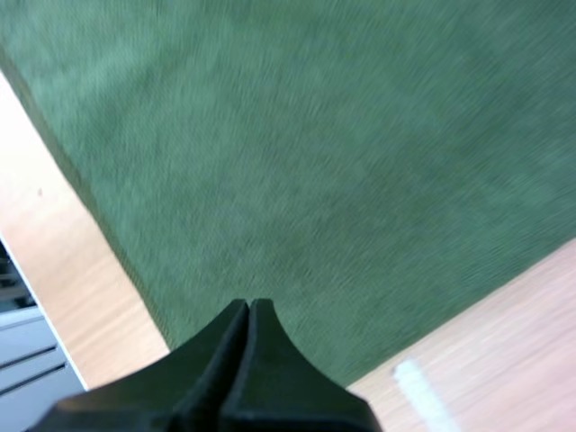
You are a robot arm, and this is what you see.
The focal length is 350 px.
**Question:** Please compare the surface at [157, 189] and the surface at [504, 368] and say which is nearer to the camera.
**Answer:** the surface at [504, 368]

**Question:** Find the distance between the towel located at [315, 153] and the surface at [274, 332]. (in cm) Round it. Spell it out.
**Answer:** eight centimetres

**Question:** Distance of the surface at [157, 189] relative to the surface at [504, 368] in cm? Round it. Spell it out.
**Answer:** sixteen centimetres

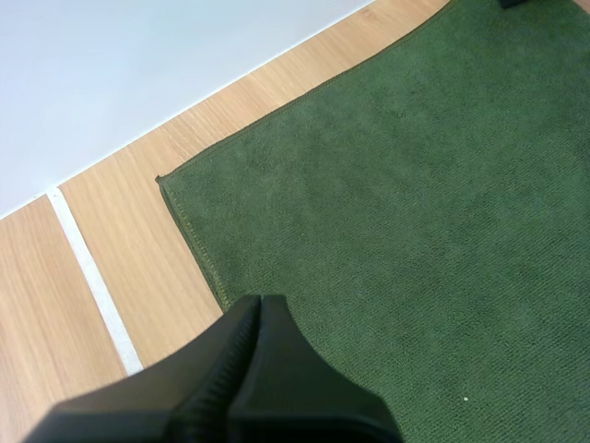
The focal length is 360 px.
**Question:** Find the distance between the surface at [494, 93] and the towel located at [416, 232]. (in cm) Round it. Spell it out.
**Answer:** fourteen centimetres

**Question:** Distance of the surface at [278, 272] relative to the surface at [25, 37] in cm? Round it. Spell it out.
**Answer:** twenty-two centimetres

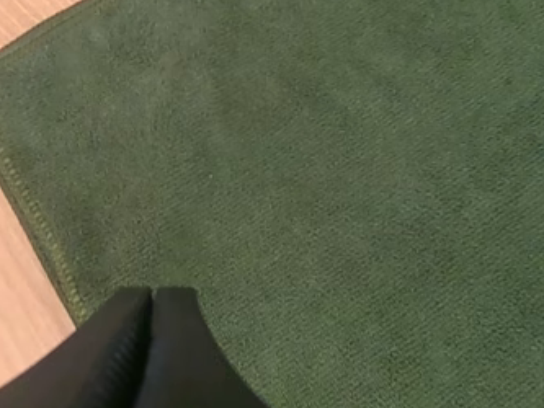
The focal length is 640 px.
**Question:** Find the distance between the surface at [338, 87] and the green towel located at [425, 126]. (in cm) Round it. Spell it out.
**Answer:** four centimetres

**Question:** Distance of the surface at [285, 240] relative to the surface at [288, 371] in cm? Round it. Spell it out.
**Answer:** five centimetres

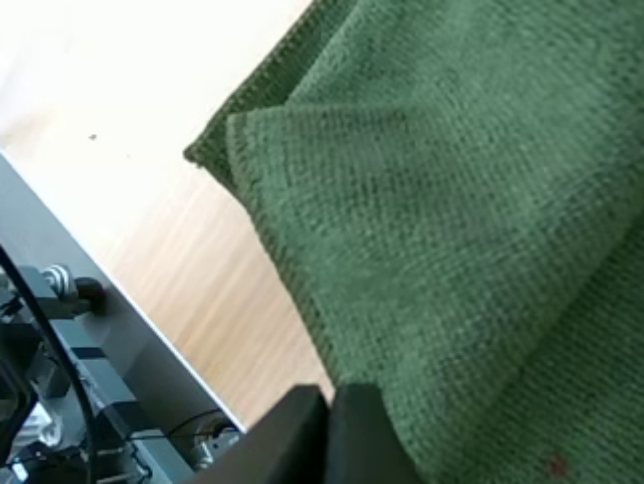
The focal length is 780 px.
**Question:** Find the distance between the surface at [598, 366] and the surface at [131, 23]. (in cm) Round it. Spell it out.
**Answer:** twenty-one centimetres

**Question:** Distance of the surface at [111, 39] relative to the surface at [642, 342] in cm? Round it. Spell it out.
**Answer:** twenty-two centimetres

